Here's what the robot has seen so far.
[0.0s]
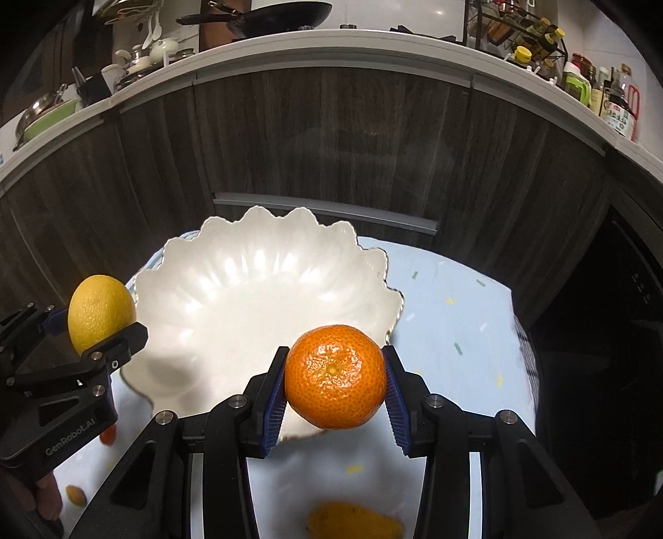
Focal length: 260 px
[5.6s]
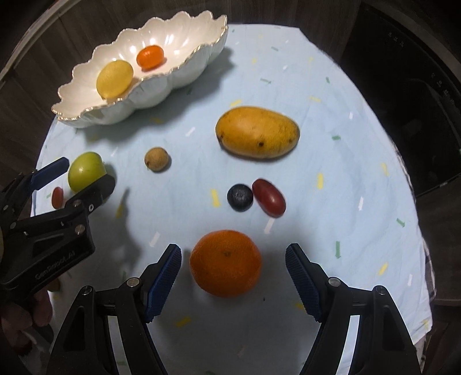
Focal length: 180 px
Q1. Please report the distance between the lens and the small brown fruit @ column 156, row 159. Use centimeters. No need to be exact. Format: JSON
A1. {"value_cm": 15}

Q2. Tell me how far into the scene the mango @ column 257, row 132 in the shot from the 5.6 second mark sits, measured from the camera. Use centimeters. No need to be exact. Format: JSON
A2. {"value_cm": 13}

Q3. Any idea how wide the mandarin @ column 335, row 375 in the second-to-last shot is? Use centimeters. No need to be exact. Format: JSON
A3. {"value_cm": 4}

